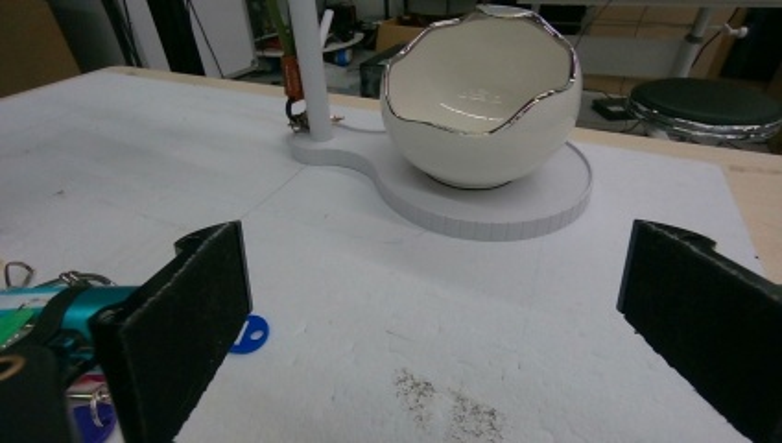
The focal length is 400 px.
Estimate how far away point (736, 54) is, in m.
1.708
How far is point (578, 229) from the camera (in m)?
0.268
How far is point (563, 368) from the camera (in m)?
0.187
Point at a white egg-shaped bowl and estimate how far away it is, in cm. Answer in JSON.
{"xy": [480, 102], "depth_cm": 31.8}
